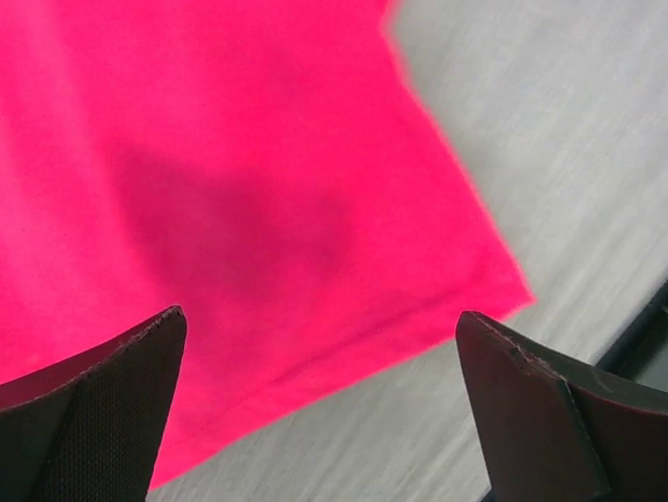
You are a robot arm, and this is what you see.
Point <257, 499> has a depth from the camera of 24.1 centimeters.
The front-to-back separation from point <92, 420> back to point <246, 233> is 10.6 centimeters.
Point <88, 184> sits 19.3 centimeters from the camera.
Point <324, 125> and point <92, 420> sit about 13.2 centimeters from each other.
Looking through the camera, point <403, 433> is about 22.1 centimeters away.
The distance separating point <566, 393> and point <403, 433> is roughly 15.1 centimeters.
Point <566, 393> lies at roughly 8.3 centimeters from the camera.
